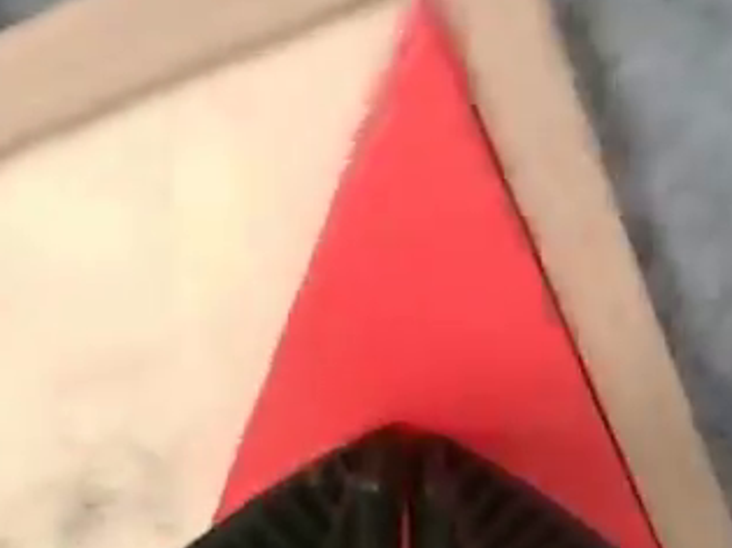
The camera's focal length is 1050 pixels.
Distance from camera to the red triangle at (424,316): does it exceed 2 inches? Yes.
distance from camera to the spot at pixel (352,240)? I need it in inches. Looking through the camera, the spot at pixel (352,240) is about 4.7 inches away.
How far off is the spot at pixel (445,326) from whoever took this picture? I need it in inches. Relative to the camera, the spot at pixel (445,326) sits at a depth of 4.8 inches.
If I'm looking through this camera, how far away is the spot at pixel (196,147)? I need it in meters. The depth of the spot at pixel (196,147) is 0.117 meters.
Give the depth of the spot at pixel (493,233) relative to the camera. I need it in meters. The distance between the lens and the spot at pixel (493,233) is 0.117 meters.
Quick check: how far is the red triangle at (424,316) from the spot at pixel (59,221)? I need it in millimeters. distance from the red triangle at (424,316) to the spot at pixel (59,221) is roughly 42 millimeters
